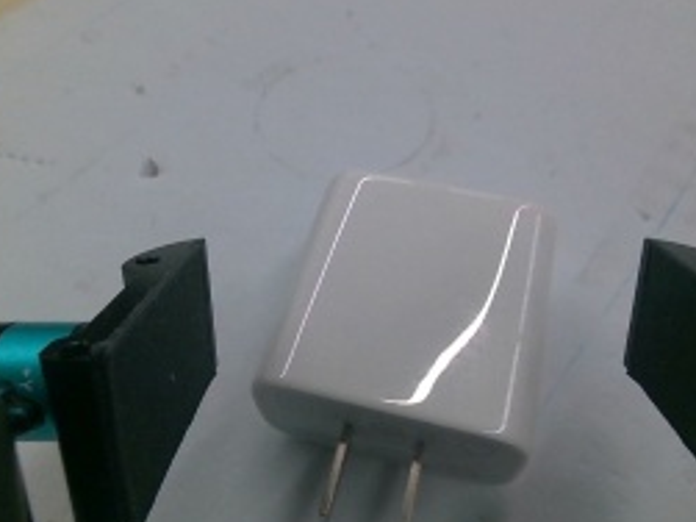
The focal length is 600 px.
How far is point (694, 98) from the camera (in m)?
0.17
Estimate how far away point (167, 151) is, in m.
0.16
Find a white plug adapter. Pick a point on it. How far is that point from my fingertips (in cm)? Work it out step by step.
Where the fingertips would meet: at (420, 312), depth ~ 11.4 cm
White plug adapter: at (414, 317), depth ~ 10.3 cm
Ahead = object depth - fingertip depth = 10.3 - 11.4 = -1.1 cm
Right of the fingertips ~ -0.2 cm
Down from the fingertips ~ 0.0 cm
Straight-line distance = sqrt(ahead**2 + right**2 + down**2) = sqrt((-1.1)**2 + (-0.2)**2 + 0.0**2) = 1.1 cm
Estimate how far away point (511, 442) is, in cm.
9.4
